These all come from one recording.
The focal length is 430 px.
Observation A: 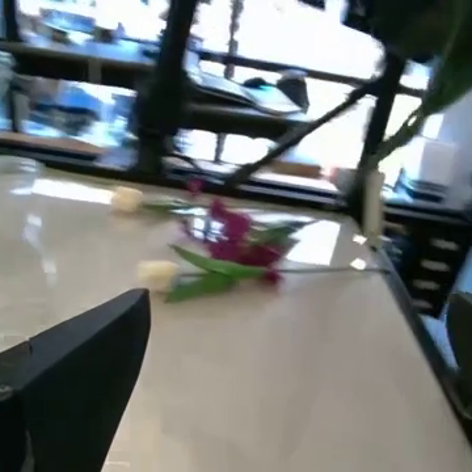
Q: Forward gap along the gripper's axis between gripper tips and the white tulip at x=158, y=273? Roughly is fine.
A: 30 centimetres
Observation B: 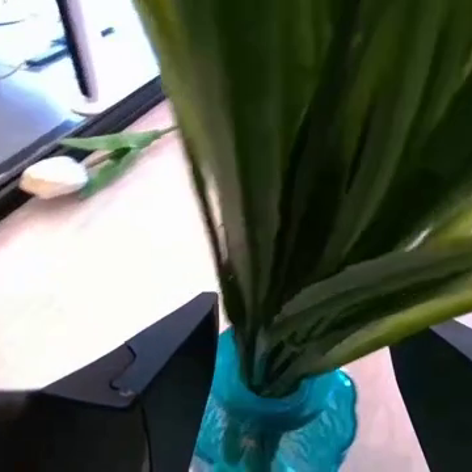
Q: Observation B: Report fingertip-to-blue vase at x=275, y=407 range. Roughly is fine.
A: 2 centimetres
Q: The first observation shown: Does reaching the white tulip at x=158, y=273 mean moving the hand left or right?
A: Left
